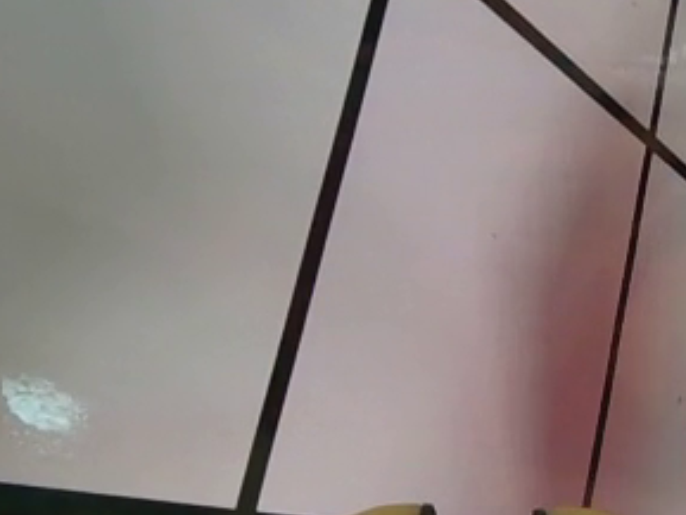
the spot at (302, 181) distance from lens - 145 mm.
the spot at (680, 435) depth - 245 mm.
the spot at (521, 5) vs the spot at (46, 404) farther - The spot at (521, 5).
